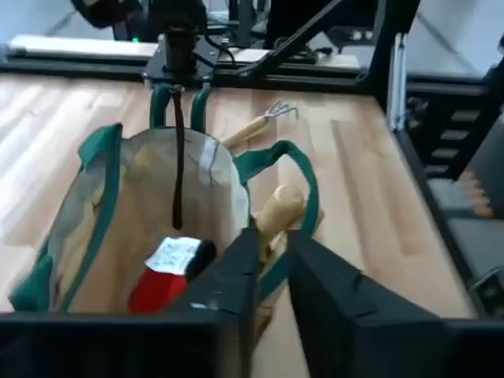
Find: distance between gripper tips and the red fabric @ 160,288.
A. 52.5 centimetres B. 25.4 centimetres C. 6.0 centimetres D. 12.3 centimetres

D

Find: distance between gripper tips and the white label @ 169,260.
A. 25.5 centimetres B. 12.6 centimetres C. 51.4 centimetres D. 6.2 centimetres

B

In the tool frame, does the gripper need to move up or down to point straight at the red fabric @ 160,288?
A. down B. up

A

